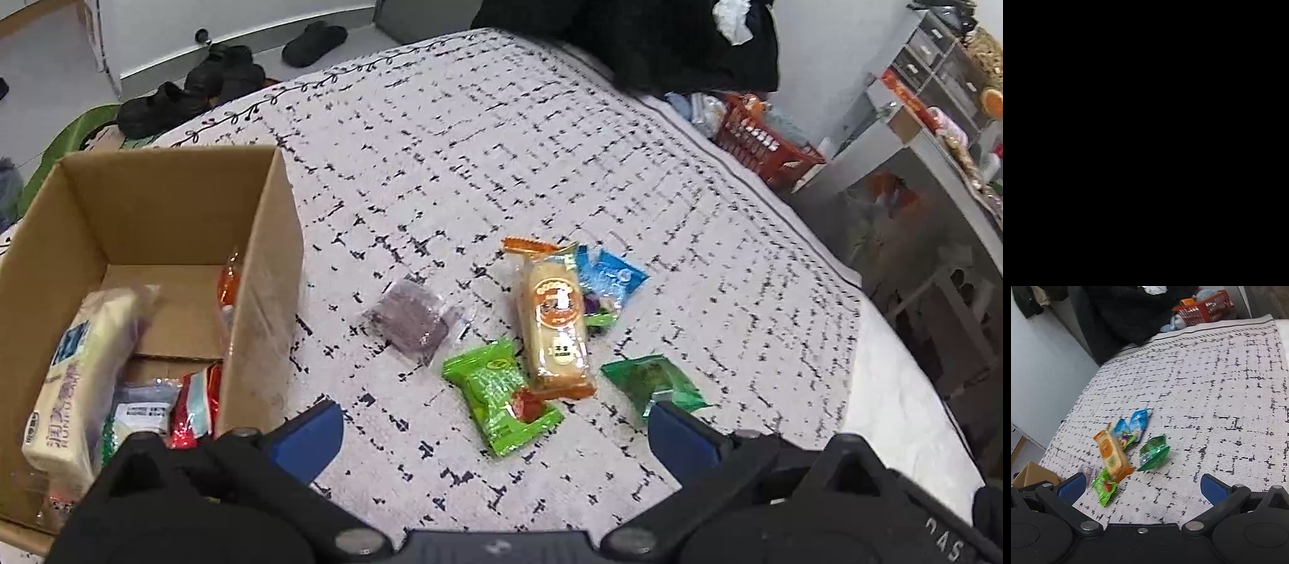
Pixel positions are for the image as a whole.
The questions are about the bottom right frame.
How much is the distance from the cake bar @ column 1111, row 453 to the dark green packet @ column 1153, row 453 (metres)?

0.083 metres.

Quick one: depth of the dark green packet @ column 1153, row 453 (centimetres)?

23.5 centimetres.

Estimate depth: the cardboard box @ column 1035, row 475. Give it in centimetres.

29.3 centimetres.

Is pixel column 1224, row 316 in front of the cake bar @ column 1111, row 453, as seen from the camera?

No.

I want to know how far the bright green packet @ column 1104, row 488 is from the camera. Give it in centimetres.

26.7 centimetres.

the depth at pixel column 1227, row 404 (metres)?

0.248 metres.

